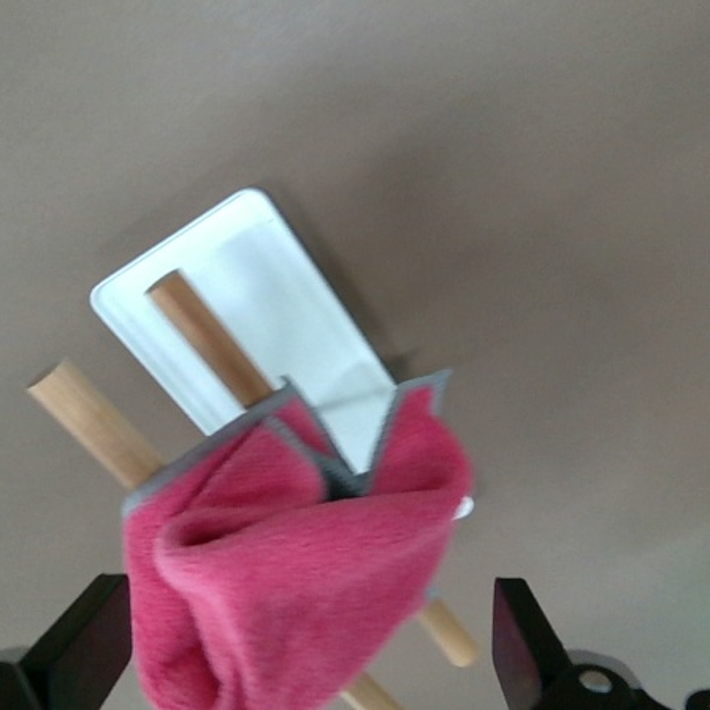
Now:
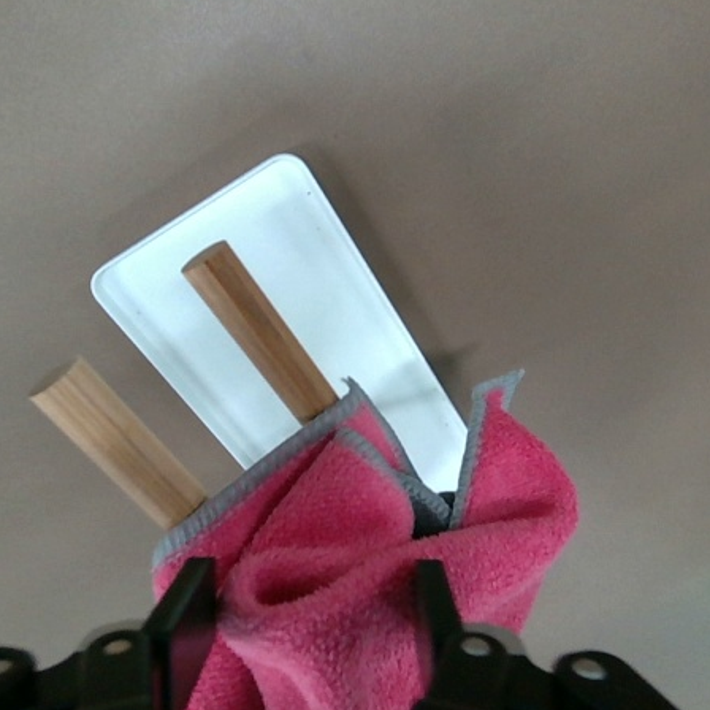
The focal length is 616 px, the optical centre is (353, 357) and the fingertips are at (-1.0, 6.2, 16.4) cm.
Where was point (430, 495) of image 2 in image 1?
[344, 471]
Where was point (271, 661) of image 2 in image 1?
[191, 588]
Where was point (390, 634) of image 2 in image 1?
[290, 574]
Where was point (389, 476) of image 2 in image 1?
[303, 453]
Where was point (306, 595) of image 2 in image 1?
[216, 539]
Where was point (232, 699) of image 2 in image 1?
[177, 623]
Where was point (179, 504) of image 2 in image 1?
[141, 471]
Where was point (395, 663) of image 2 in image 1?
[296, 597]
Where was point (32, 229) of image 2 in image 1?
[43, 252]
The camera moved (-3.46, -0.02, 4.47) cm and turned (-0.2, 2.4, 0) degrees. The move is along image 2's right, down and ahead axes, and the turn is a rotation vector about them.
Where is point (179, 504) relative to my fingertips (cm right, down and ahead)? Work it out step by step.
In image 1: (141, 471)
Lens distortion: small
With the camera's turn undone = (141, 471) rotated by (0.2, -2.4, 0) degrees = (112, 471)
Parallax in x = 112 - 179 = -67 px
Pixels from centre = 112 - 353 = -241 px
Depth = (focal length * move right - pixels from centre * move ahead) / parallax = (616 * (-3.46) - (-241) * 4.47) / (-67) = (-2131.36 - (-1077.27)) / (-67) = -1054.09 / (-67) = 15.7 cm
Right of the camera = (x - centre x) * depth / focal length = (179 - 353) * 15.7 / 616 = -4.4 cm
Down from the camera = (y - centre y) * depth / focal length = (504 - 357) * 15.7 / 616 = 3.7 cm
From the fingertips = (right, down, depth) - fingertips = (-4.4, 3.7, 15.7) - (-1.0, 6.2, 16.4) = (-3.4, -2.5, -0.7) cm
Between the fingers? no
